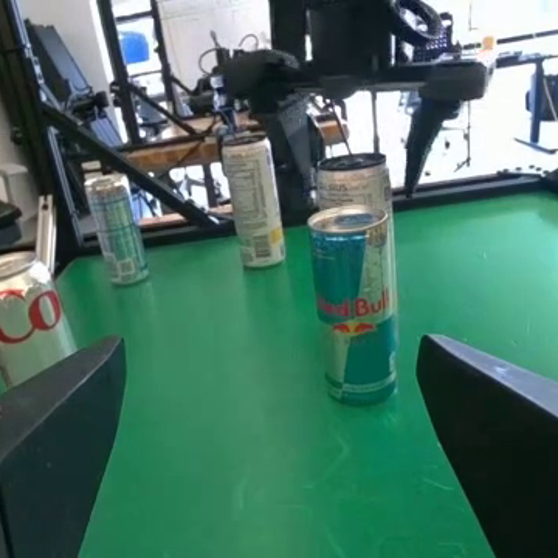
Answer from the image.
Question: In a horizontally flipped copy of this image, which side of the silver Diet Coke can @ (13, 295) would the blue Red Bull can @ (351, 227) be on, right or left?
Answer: left

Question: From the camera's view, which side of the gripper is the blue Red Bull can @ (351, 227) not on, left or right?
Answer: left

